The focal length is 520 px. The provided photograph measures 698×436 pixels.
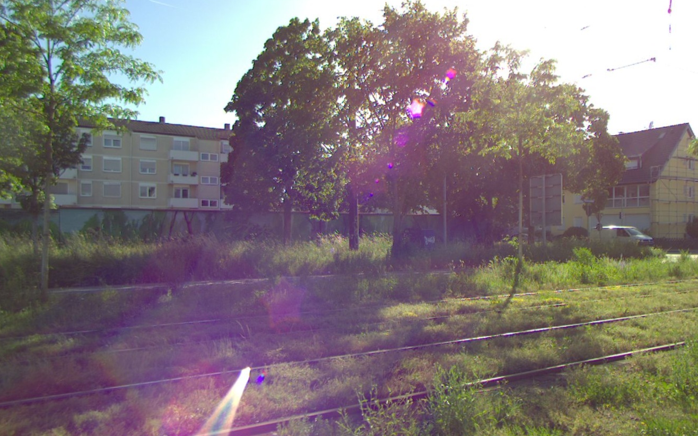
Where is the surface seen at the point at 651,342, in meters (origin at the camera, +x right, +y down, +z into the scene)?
(3.90, 1.54, 6.72)

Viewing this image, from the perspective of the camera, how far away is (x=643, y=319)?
8.01 metres

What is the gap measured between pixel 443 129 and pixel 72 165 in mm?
14060

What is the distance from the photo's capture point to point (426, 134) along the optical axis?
24276 millimetres

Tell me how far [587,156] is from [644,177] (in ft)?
56.8

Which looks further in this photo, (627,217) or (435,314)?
(627,217)

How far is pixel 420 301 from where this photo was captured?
10.5 meters

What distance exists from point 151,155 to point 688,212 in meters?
60.4

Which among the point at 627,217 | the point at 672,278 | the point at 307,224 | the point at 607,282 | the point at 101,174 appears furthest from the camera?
the point at 101,174

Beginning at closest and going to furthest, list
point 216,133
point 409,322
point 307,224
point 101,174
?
point 409,322 < point 307,224 < point 101,174 < point 216,133

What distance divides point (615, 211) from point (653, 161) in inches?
229

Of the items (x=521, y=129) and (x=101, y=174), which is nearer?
(x=521, y=129)

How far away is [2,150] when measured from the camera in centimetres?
1558

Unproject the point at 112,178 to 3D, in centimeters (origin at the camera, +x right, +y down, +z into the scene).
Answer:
(-2808, -449, 6204)

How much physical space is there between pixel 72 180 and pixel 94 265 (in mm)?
50914

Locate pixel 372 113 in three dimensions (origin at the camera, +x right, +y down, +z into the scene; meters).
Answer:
(0.98, -4.17, 21.65)

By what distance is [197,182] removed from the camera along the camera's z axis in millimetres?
65600

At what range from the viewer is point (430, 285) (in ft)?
39.3

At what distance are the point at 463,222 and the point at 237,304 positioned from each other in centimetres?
3039

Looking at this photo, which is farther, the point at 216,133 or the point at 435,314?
the point at 216,133

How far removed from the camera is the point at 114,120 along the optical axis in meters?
9.92

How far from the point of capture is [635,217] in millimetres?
51457

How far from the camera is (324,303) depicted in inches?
391
